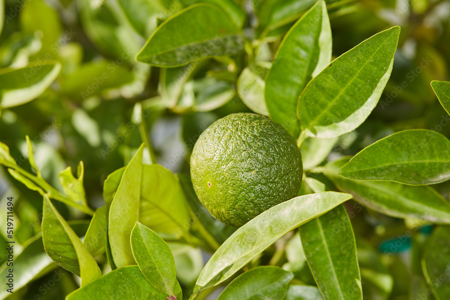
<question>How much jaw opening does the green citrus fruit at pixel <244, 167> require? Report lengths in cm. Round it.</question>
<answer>That'd be about 5 cm.</answer>
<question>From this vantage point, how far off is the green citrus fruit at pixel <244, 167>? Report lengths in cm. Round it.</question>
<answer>21 cm.</answer>
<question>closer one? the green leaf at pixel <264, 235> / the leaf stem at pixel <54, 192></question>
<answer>That's the green leaf.</answer>
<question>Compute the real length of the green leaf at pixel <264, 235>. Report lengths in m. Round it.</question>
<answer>0.08 m, roughly.</answer>
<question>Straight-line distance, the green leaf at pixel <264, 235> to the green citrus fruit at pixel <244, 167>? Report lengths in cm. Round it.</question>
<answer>Close to 3 cm.</answer>
